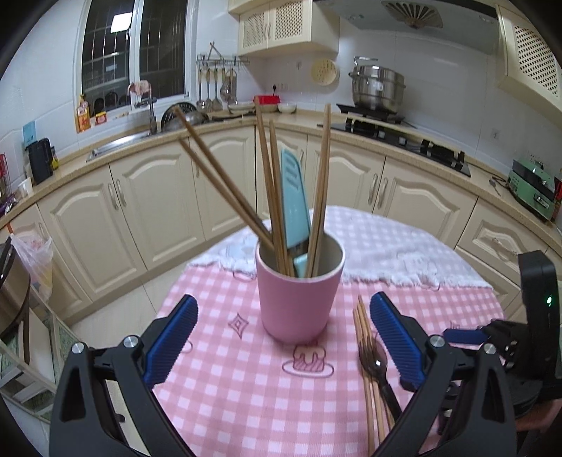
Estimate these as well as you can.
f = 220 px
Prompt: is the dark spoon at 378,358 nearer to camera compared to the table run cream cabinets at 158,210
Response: yep

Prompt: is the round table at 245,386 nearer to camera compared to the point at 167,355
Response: nope

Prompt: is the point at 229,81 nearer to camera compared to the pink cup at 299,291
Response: nope

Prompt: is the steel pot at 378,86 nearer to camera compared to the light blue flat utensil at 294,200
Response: nope

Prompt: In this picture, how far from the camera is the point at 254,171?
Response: 138.1 centimeters

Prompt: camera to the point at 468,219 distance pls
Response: 59.0 centimeters

